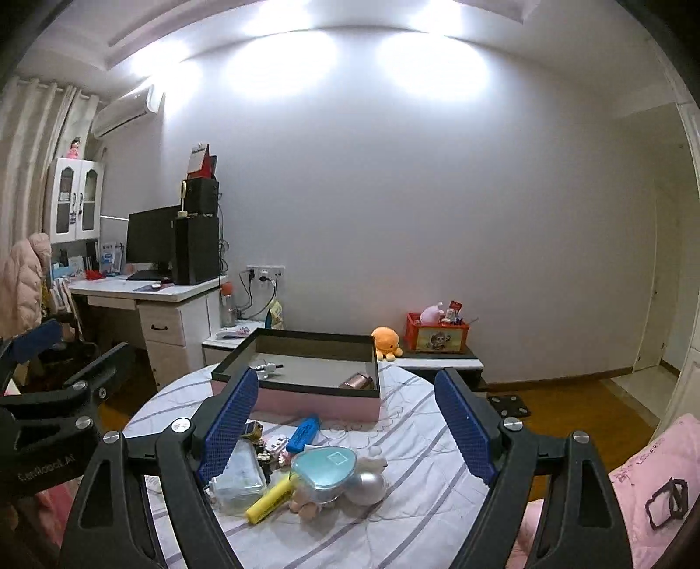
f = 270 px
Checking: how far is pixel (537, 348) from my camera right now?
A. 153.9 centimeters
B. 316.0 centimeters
A
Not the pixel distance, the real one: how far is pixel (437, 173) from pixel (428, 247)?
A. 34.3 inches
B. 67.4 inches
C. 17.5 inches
C
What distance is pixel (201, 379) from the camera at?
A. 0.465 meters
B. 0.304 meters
A
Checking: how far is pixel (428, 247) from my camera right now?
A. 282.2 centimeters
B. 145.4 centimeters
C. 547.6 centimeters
B
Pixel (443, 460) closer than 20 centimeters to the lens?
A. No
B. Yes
A
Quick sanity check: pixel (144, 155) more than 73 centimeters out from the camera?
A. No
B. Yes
B
